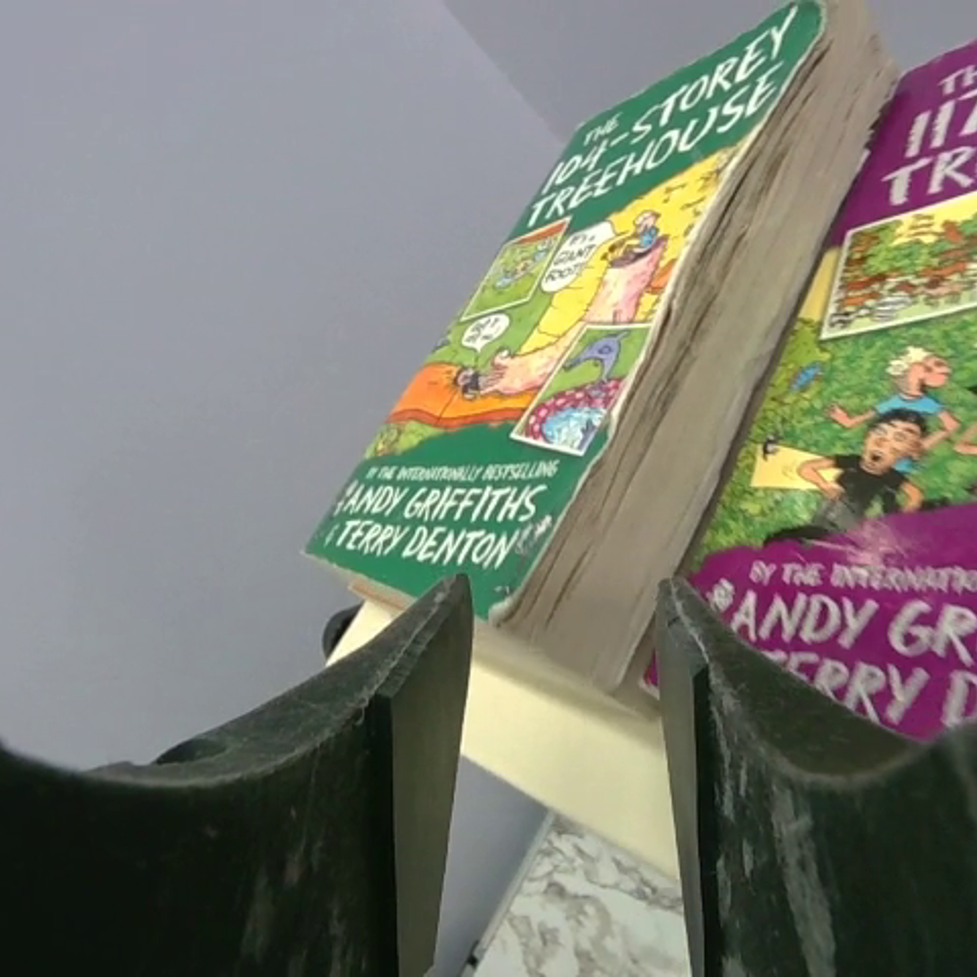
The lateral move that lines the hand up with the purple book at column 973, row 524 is 7 centimeters to the right.
